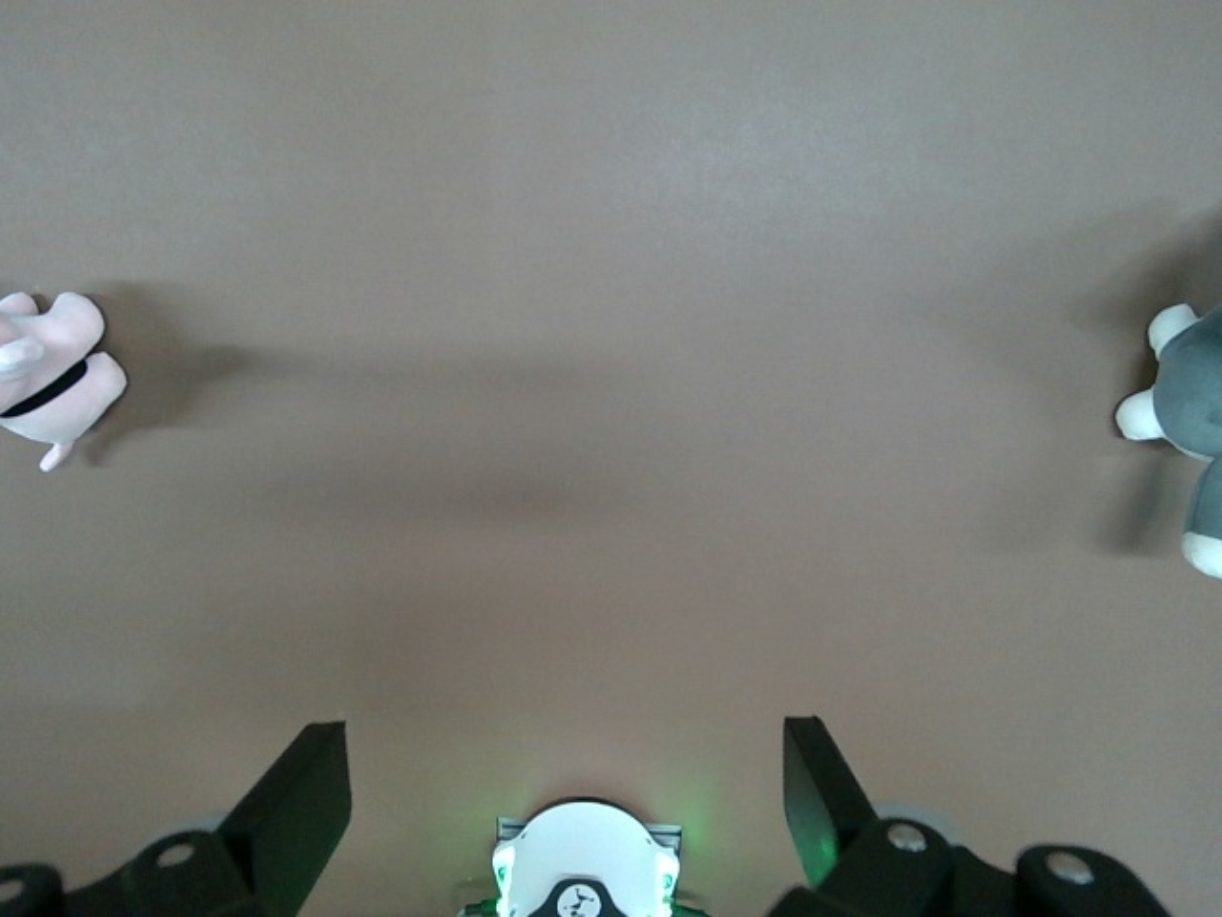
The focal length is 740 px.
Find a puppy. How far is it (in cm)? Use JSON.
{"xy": [48, 373], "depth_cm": 54.7}
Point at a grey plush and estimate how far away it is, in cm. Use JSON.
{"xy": [1188, 430], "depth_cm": 55.8}
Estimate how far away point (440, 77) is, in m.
0.557
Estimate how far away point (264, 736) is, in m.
0.724
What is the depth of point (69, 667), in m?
0.708
